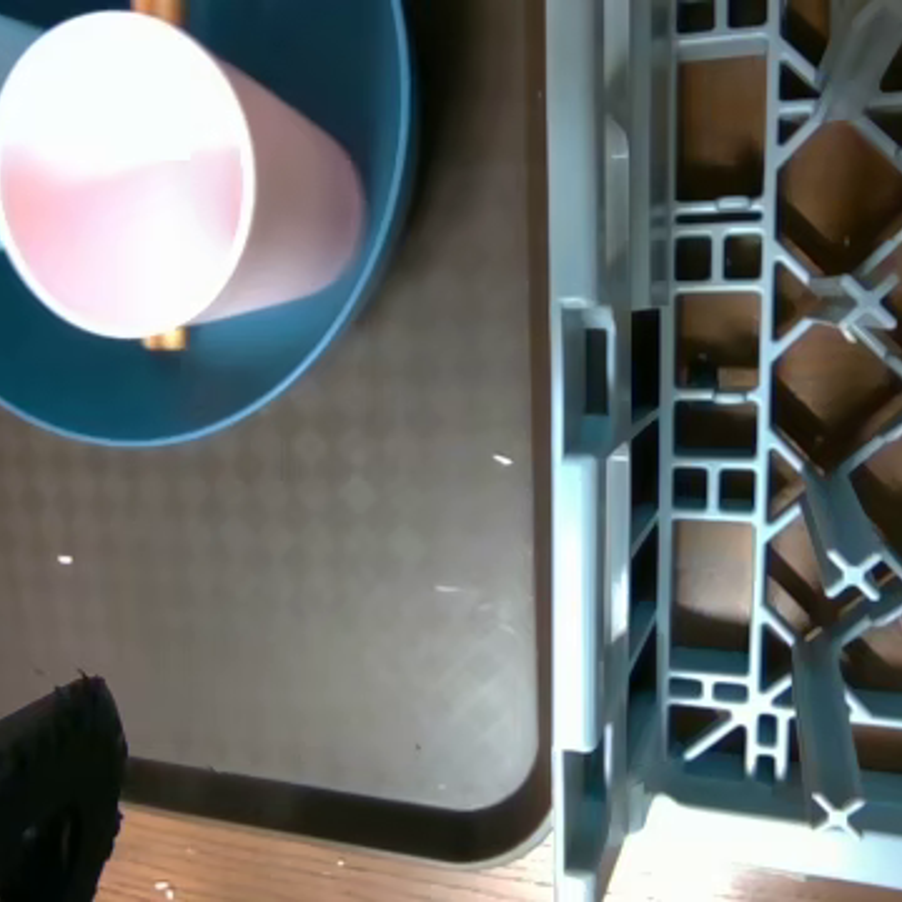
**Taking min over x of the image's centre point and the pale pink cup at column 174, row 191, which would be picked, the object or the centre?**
The object.

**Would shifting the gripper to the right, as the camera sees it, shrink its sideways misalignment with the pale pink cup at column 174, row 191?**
No.

